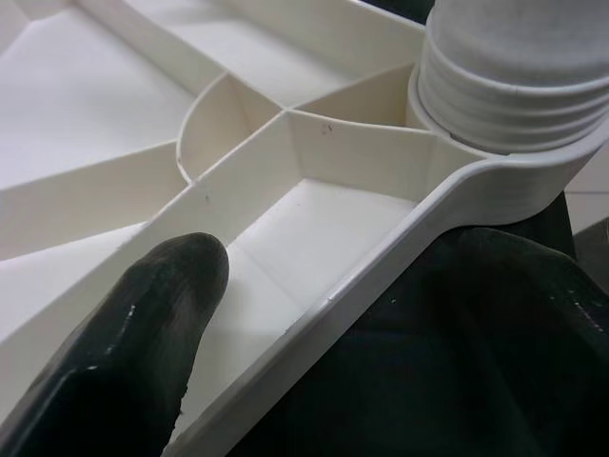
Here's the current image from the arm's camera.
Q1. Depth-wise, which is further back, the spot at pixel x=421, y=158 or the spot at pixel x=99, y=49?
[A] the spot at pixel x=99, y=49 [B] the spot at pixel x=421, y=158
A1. A

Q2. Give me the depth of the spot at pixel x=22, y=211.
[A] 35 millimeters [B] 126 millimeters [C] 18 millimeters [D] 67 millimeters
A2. B

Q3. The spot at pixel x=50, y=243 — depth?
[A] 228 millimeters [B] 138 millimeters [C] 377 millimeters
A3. B

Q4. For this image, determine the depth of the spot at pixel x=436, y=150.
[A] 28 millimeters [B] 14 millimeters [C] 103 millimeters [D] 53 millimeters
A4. C

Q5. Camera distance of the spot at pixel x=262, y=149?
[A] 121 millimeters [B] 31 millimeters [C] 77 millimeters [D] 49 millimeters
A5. A

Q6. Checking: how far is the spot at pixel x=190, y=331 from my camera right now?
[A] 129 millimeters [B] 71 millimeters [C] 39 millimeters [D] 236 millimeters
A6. B

